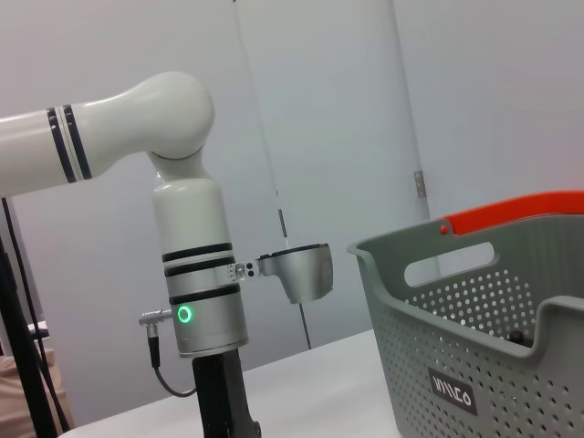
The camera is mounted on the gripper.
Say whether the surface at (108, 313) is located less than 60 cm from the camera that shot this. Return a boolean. False
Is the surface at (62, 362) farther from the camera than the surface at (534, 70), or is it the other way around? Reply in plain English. My answer is the surface at (62, 362).
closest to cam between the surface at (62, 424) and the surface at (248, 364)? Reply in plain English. The nearer one is the surface at (248, 364).
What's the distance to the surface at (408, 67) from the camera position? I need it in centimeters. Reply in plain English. That's 90.0 cm.
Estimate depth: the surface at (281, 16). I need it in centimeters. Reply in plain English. 90.7 cm, roughly.
